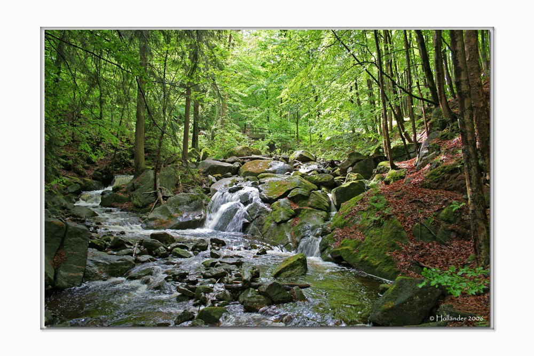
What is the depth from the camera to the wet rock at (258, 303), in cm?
339.3
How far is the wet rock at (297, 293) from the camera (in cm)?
368.6
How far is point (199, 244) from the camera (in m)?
5.88
